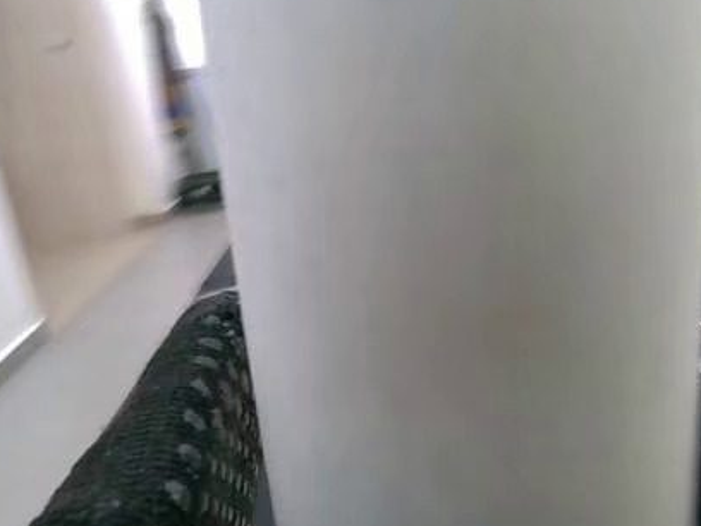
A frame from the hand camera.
How far back from the lens is point (x=461, y=188)?
Options: 97 millimetres | 321 millimetres | 177 millimetres | 53 millimetres
53 millimetres
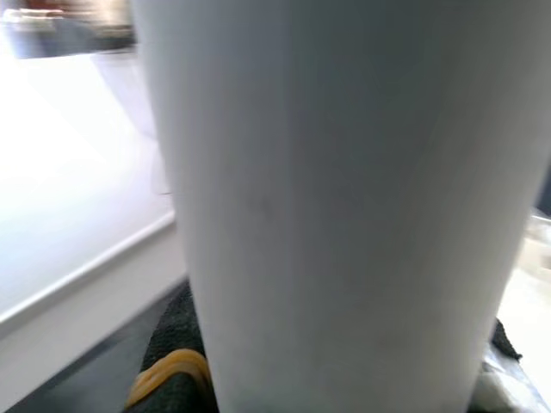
How far back from the lens is point (x=469, y=242)?
Options: 103 millimetres | 147 millimetres | 72 millimetres | 51 millimetres
51 millimetres
